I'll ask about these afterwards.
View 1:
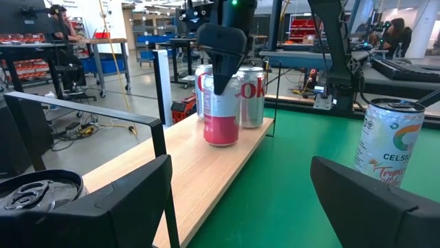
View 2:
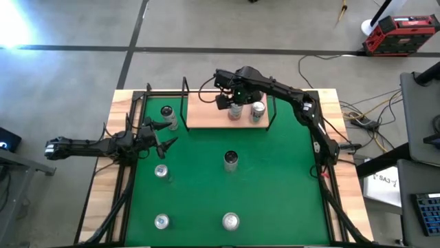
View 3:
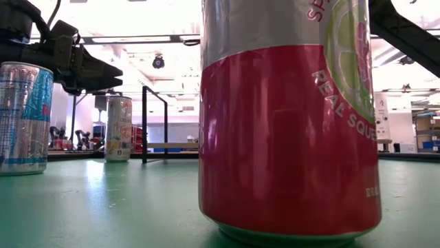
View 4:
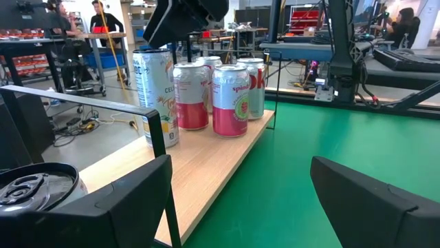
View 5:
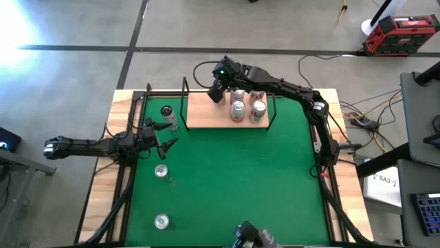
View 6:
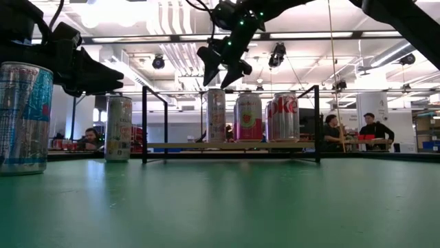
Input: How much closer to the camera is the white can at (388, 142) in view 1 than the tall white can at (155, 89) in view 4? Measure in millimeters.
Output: 71 mm.
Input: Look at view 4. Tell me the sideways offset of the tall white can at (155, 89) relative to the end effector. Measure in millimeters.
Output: 108 mm left.
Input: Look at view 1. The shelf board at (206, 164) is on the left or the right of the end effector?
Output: Left.
